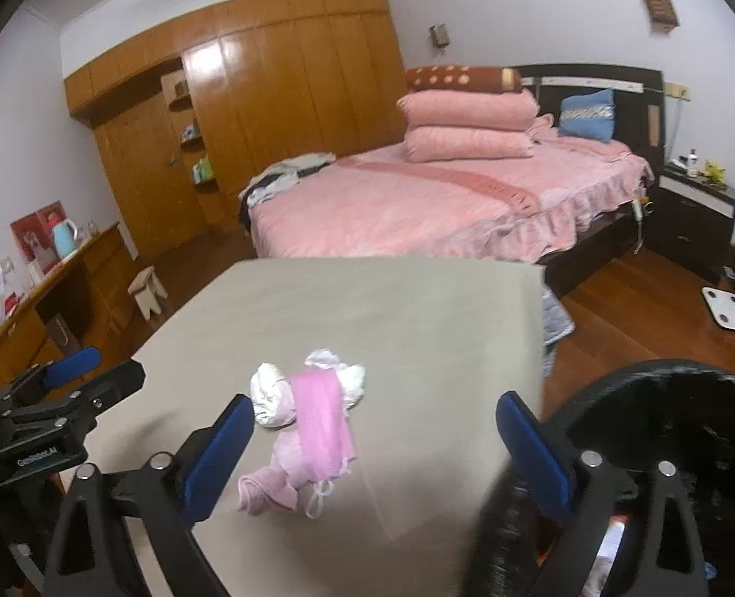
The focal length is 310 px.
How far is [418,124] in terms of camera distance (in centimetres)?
124.2

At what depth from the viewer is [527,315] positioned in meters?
0.32

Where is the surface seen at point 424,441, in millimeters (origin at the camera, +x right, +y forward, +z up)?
(44, 219, -111)

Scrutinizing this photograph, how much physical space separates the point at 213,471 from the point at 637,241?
1832 millimetres

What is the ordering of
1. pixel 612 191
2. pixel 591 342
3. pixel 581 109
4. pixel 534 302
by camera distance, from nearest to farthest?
pixel 534 302, pixel 591 342, pixel 612 191, pixel 581 109

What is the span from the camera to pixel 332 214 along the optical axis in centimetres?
89.4

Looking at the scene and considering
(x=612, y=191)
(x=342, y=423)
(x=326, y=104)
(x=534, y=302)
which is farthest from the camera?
(x=326, y=104)

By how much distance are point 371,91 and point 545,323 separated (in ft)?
11.21

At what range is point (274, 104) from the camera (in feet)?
8.43

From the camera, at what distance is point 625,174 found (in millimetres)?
971

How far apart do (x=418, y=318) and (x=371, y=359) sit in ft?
0.25

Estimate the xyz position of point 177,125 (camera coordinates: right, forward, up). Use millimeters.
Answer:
(-1994, 2414, 1822)

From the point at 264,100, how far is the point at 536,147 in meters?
2.54

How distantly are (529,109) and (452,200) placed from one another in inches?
27.70

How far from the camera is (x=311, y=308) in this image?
0.41 m

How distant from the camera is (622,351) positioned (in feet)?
2.44

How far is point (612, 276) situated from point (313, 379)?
4.552ft

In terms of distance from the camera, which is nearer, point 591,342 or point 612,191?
point 591,342

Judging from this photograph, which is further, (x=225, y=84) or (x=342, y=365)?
(x=225, y=84)

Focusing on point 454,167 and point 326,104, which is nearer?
point 454,167

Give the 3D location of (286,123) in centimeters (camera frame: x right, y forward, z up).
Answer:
(-82.9, 271.8, 179.0)

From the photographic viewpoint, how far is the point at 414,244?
2.230 feet

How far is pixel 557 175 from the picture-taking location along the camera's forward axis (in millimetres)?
918
